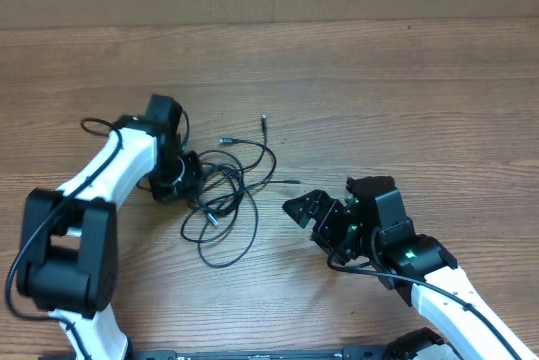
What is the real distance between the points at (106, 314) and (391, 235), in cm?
39.5
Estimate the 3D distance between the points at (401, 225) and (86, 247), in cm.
40.9
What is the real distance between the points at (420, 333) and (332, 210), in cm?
23.2
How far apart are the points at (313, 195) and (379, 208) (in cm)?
14.1
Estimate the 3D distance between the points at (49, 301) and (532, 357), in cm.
50.2
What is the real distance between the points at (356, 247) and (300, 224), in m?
0.091
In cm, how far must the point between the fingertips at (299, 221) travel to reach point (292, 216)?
7.3
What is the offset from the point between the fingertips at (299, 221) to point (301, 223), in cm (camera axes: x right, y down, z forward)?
-1.1, -0.6, -9.8
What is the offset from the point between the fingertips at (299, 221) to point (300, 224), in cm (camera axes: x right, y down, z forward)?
-1.3, -0.4, -9.9
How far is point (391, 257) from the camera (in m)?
0.587
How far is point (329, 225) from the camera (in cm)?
71.8
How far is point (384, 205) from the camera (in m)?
0.605
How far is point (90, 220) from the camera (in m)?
0.466
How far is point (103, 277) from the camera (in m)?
0.484
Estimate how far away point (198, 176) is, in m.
0.802
